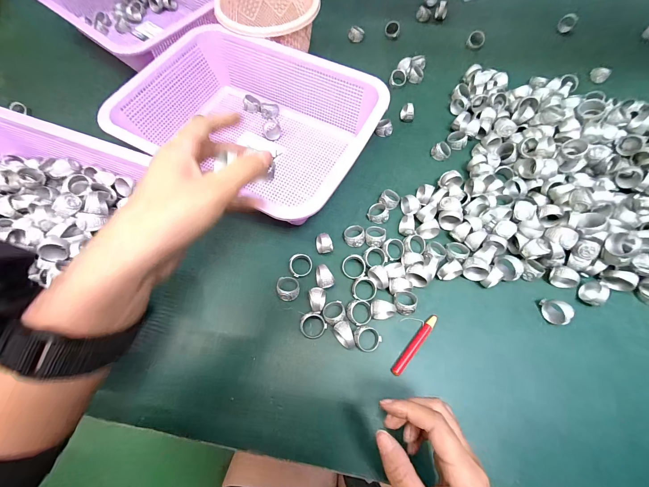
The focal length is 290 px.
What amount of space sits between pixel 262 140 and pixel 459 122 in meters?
0.277

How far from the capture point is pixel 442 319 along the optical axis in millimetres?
314

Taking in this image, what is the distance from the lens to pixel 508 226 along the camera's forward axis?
12.99 inches

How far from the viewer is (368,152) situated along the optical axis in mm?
412

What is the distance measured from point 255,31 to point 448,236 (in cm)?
38.3

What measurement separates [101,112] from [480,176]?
0.466 meters

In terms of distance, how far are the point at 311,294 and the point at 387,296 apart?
8.5 centimetres

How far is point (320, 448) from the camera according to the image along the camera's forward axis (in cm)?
27.2

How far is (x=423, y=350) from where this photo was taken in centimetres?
30.1

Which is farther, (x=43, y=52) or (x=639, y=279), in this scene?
(x=43, y=52)

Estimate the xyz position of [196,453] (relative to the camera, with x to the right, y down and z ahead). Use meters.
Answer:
(-0.373, 0.611, 0.841)

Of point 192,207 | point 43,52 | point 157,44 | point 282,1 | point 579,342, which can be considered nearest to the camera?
point 192,207

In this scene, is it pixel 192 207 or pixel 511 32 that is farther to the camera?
pixel 511 32

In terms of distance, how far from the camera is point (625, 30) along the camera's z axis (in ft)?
1.624

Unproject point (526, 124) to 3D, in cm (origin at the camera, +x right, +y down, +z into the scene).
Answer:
(26.6, -15.6, 38.1)

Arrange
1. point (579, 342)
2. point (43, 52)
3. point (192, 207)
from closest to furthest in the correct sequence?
point (192, 207) < point (579, 342) < point (43, 52)

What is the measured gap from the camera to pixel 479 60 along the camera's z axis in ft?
1.565

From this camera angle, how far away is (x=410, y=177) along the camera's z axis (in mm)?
394

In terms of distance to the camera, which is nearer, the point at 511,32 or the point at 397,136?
the point at 397,136

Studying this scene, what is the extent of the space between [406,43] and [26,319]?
0.603 meters

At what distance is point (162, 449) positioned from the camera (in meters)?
0.823

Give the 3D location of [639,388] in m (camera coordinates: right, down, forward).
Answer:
(0.308, 0.141, 0.282)

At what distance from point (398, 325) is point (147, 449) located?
909 millimetres
